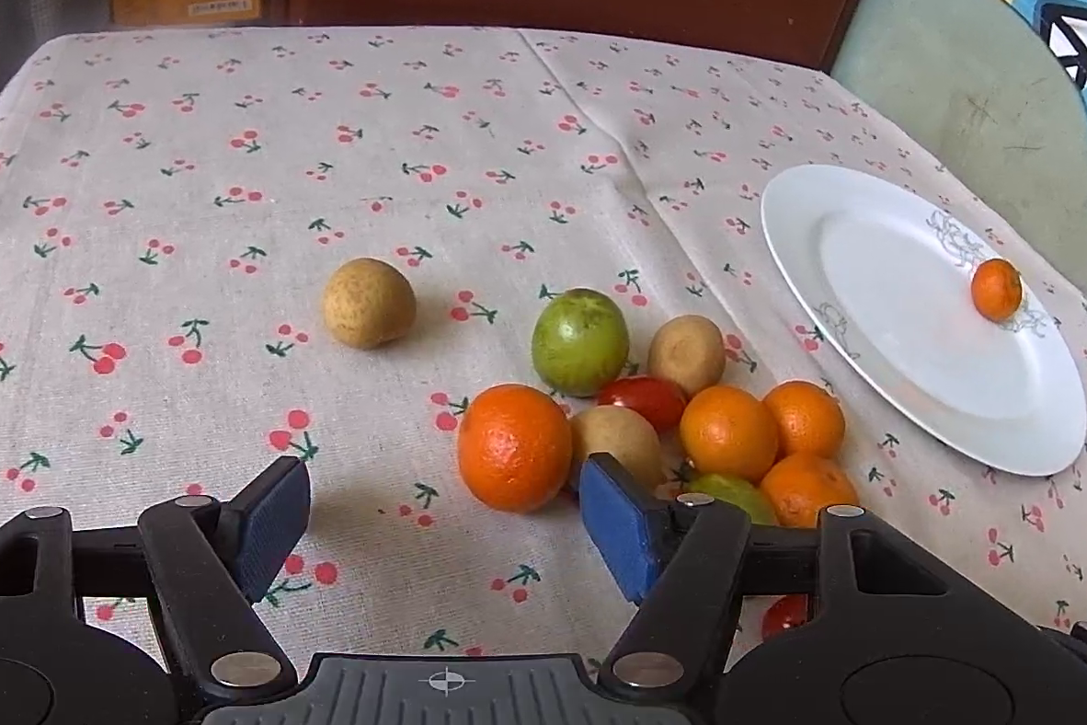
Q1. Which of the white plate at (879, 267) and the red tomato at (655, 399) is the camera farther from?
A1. The white plate is farther.

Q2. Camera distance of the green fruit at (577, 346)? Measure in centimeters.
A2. Close to 19.2 cm.

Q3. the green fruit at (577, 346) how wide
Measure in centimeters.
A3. Around 2.8 cm across.

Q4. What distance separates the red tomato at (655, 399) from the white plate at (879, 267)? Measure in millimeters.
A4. 181 mm or so.

